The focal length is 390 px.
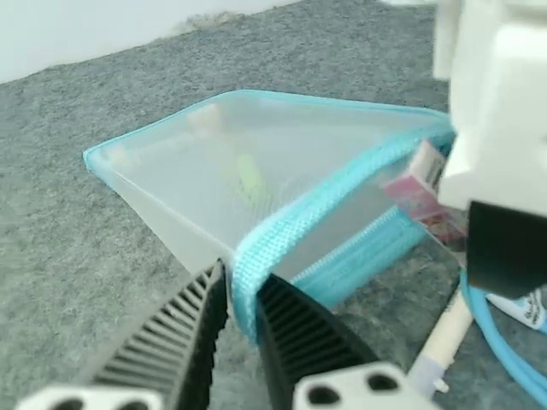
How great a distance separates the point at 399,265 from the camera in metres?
0.208

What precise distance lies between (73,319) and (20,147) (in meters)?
0.181

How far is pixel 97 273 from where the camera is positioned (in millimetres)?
231

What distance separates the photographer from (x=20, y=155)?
312 mm

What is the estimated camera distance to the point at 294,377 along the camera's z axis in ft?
0.263

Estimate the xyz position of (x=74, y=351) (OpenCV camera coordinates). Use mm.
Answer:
(-104, 77, 203)

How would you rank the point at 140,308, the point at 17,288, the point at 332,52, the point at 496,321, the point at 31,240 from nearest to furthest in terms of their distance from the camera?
1. the point at 496,321
2. the point at 140,308
3. the point at 17,288
4. the point at 31,240
5. the point at 332,52

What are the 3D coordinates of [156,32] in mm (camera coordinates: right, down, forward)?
(-117, -176, 391)

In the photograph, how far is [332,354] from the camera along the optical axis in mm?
86

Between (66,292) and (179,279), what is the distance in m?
0.068

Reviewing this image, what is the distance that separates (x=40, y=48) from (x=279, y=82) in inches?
9.56

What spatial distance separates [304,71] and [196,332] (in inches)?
11.08

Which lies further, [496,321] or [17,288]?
[17,288]

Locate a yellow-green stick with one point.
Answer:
(247, 175)

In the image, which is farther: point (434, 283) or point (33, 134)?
point (33, 134)

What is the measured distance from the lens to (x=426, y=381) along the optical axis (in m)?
0.166

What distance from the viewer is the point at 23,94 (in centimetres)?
36.9

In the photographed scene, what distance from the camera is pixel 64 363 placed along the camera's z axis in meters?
0.200
